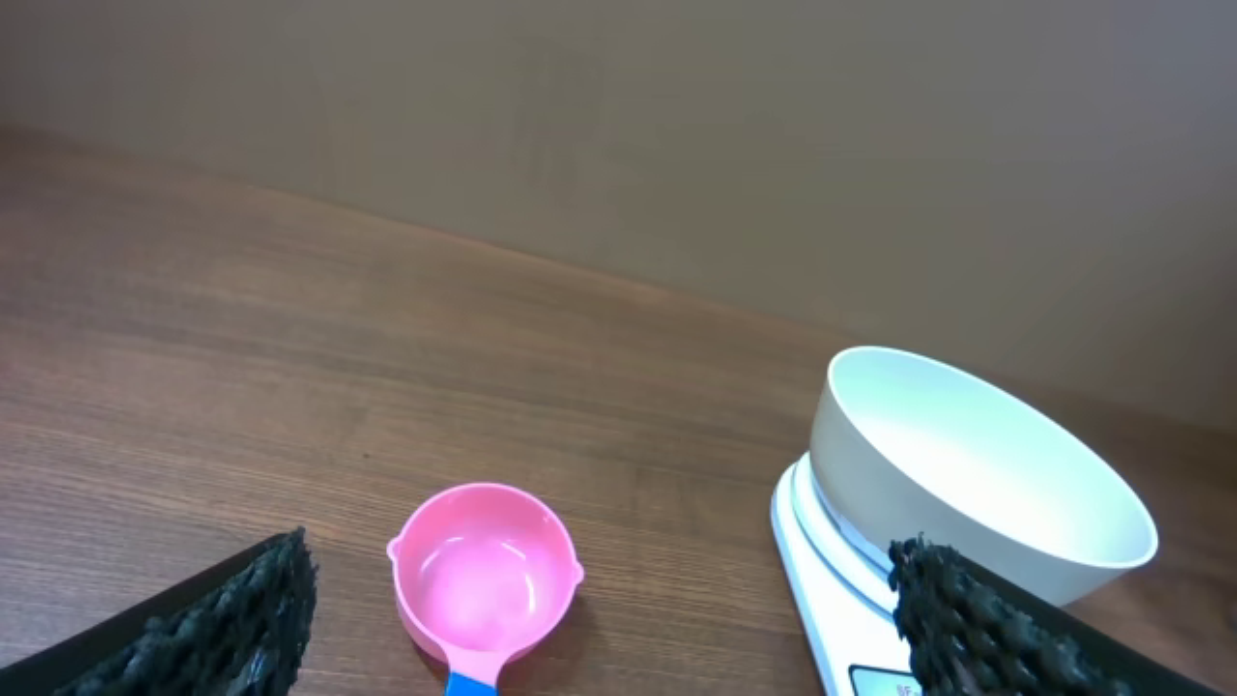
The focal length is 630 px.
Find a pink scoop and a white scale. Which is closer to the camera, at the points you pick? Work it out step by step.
Pink scoop: pixel (484, 577), depth ≈ 27.7 cm
White scale: pixel (822, 579), depth ≈ 31.8 cm
Compare the depths: 27.7 < 31.8
Answer: pink scoop
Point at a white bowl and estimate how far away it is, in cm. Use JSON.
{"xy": [977, 474], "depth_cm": 38.6}
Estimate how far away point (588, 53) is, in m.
0.528
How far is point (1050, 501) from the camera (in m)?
0.353
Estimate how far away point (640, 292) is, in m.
0.609
